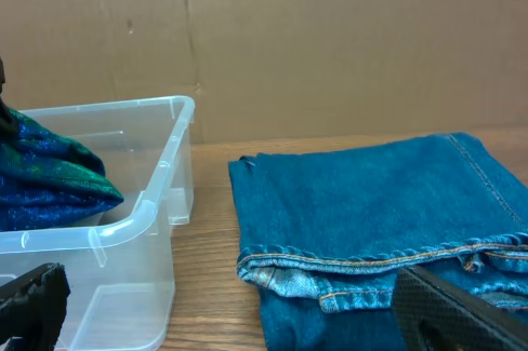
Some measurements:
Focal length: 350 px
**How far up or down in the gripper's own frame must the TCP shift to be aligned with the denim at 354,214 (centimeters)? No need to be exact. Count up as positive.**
-12

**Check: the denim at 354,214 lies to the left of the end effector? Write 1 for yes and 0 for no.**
0

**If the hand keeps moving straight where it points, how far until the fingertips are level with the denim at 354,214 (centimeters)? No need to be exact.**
21

